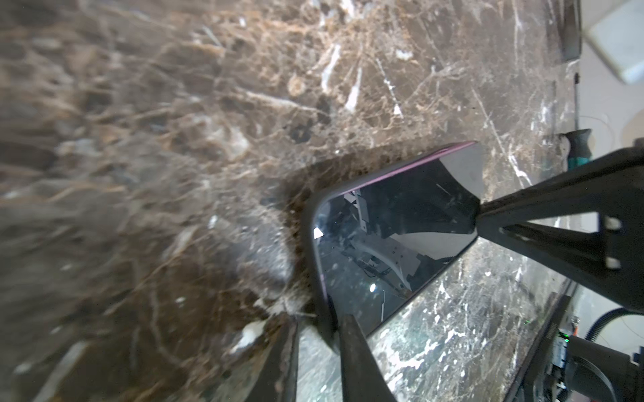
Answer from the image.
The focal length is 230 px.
Distance (pixel column 388, row 159, the dark phone case at column 307, row 237) (cm) = 6.9
pixel column 155, row 364 camera range (cm) = 7.2
farther from camera (pixel column 267, row 176 vs pixel column 424, row 384) = pixel column 424, row 384
